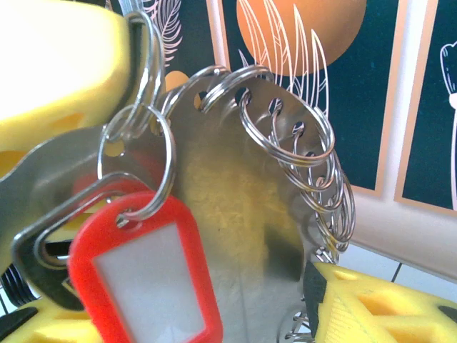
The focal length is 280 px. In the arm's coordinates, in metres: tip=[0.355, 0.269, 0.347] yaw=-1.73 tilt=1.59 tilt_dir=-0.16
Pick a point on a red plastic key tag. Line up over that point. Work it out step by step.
Red plastic key tag: pixel (140, 275)
Where the gripper would land: (234, 278)
Gap right in the picture ≈ -0.013 m
Gap up in the picture ≈ -0.032 m
Picture right, in the arm's axes = (cos(yaw), sin(yaw)) = (cos(-1.73), sin(-1.73)) = (-0.159, -0.987)
Picture up, in the arm's axes = (-sin(yaw), cos(yaw)) = (0.987, -0.159)
Move = gap right · picture right + gap up · picture up = -0.013 · (-0.159, -0.987) + (-0.032) · (0.987, -0.159) = (-0.030, 0.018) m
New position = tip + move = (0.355, 0.269) + (-0.030, 0.018) = (0.325, 0.287) m
Length of the move = √((-0.030)² + 0.018²) = 0.035 m
Already lined up (within 0.02 m)? 0.035 ≥ 0.02, so no
